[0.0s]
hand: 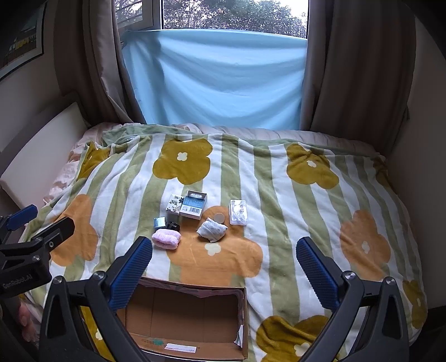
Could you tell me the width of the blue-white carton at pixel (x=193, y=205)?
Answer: 0.071 m
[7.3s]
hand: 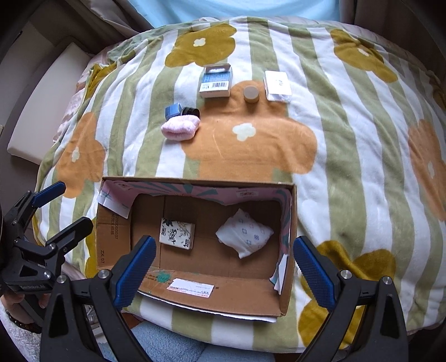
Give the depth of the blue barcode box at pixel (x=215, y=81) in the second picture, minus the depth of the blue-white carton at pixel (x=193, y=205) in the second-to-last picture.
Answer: -0.196 m
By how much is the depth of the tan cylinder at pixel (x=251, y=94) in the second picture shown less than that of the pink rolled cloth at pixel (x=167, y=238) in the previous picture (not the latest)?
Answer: 0.141 m
